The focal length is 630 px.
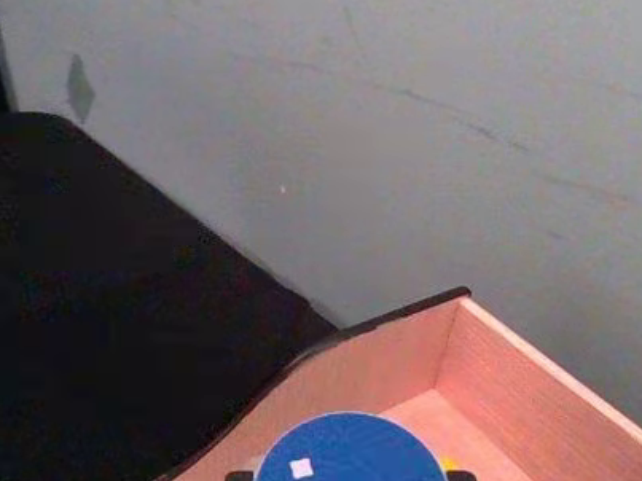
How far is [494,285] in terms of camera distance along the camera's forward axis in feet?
1.138

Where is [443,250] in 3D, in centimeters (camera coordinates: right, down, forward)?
(7.1, 0.7, 36.7)

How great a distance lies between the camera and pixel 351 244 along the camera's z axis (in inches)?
16.88

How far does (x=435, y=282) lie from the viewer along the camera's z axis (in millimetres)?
380

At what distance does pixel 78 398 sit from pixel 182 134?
26.4 cm

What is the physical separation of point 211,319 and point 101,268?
0.352 ft

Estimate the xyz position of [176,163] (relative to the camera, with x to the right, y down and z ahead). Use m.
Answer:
(-0.133, -0.070, 0.582)

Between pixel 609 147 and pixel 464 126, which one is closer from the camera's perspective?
pixel 609 147

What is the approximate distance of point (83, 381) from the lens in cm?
38.9

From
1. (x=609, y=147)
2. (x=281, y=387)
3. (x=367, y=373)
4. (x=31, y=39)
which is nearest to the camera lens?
(x=281, y=387)

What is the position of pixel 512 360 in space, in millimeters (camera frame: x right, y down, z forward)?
(77, 49, 249)

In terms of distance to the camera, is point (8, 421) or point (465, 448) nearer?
point (465, 448)

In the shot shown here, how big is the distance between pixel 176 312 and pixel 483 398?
25.9 cm

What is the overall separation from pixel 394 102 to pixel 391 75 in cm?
1.5

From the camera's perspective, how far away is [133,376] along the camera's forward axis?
0.398 metres

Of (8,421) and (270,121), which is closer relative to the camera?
(8,421)

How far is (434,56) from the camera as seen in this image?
0.334 metres

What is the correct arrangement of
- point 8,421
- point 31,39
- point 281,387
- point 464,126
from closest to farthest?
point 281,387 < point 464,126 < point 8,421 < point 31,39

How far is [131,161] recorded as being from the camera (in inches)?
25.59

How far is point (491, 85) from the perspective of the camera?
313 mm

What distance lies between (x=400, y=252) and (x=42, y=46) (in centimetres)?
55.3

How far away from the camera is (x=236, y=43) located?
459 millimetres

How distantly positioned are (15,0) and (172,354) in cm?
55.4
